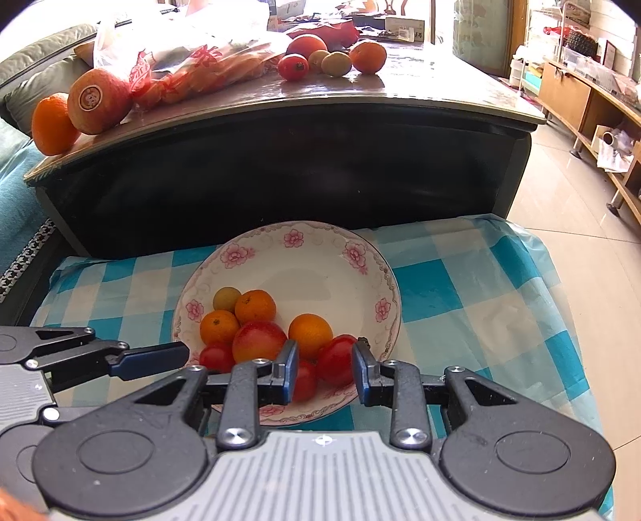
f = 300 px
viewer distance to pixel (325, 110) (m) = 0.205
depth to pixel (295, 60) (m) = 0.214
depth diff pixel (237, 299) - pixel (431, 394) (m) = 0.152
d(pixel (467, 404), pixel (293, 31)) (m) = 0.462
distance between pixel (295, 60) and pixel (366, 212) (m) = 0.164
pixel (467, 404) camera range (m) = 0.067
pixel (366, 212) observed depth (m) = 0.289
